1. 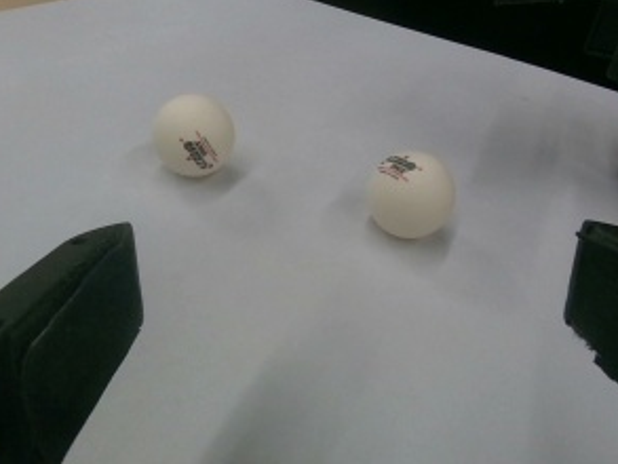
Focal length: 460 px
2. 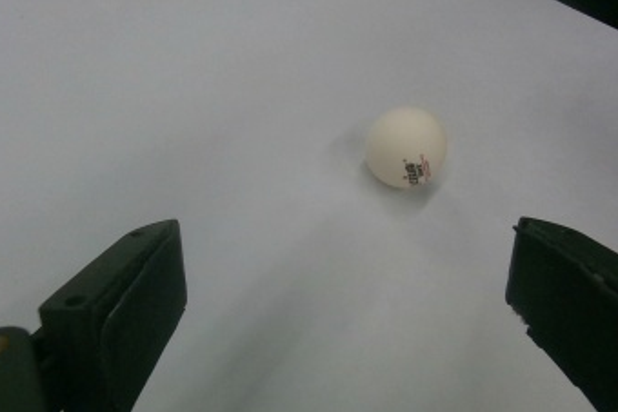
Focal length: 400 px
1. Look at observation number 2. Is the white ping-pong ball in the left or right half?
right
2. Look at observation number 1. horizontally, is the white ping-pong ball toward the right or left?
left
